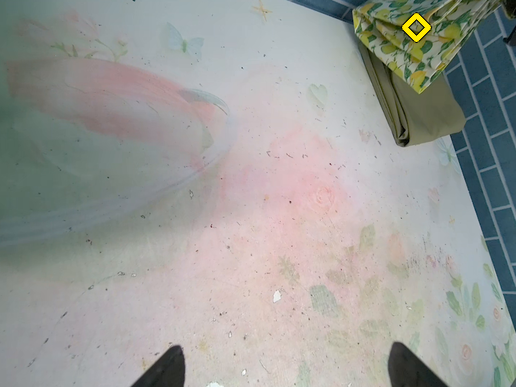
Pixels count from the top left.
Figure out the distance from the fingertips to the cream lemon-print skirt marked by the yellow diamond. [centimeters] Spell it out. Forty-four centimetres.
